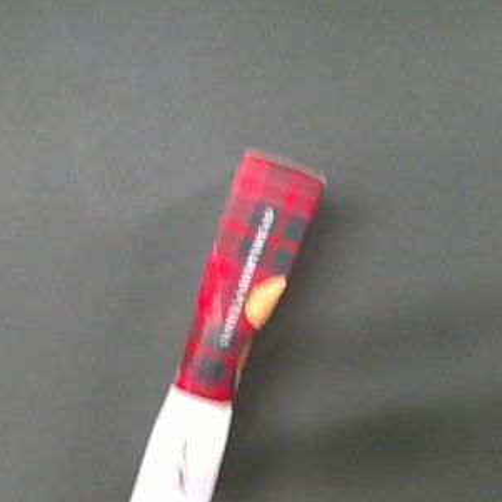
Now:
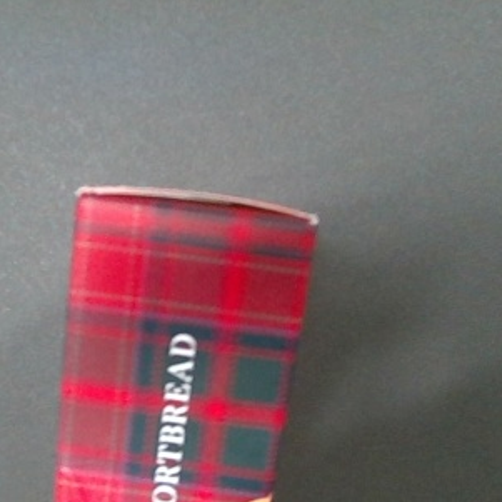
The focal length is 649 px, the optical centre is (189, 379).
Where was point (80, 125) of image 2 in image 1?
[213, 115]
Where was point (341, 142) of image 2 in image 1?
[340, 153]
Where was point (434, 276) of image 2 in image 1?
[372, 230]
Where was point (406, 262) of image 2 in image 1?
[360, 220]
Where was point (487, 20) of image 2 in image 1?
[422, 110]
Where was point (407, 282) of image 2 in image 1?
[358, 231]
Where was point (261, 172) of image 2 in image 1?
[298, 159]
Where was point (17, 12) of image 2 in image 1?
[195, 52]
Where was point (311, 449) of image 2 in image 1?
[292, 308]
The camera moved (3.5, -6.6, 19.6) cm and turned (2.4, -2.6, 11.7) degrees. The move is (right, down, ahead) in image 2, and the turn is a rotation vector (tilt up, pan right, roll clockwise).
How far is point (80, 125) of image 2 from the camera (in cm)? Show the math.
Match in image 1: (213, 115)
Lens distortion: small
With the camera's turn undone = (213, 115) rotated by (-2.4, 2.6, -11.7) degrees = (191, 143)
Parallax in x = 191 - 80 = 111 px
Pixels from centre = 191 - 189 = 2 px
Depth = (focal length · move right - pixels from centre · move ahead) / parallax = (649 · 3.5 - 2 · 19.6) / 111 = (2271.5 - 39.2) / 111 = 2232.3 / 111 = 20.1 cm
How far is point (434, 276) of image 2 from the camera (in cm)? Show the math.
Match in image 1: (372, 230)
Lens distortion: small
With the camera's turn undone = (372, 230) rotated by (-2.4, 2.6, -11.7) degrees = (370, 220)
Parallax in x = 370 - 434 = -64 px
Pixels from centre = 370 - 189 = 181 px
Depth = (focal length · move right - pixels from centre · move ahead) / parallax = (649 · 3.5 - 181 · 19.6) / (-64) = (2271.5 - 3547.6) / (-64) = -1276.1 / (-64) = 19.9 cm
